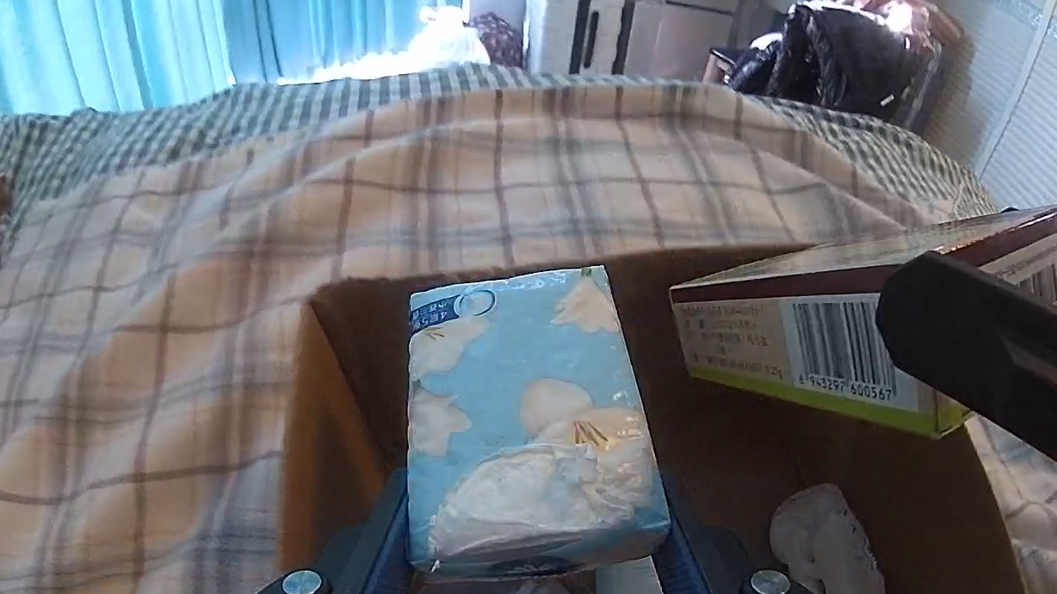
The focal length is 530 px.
Operator: Which vertical line of a 3x3 composition grid lies farther from the open cardboard box located at x=313, y=414: right or left?
Robot: right
Operator: Compared with the left side of the image, does the right side show less or more of the open cardboard box located at x=313, y=414?
Robot: less
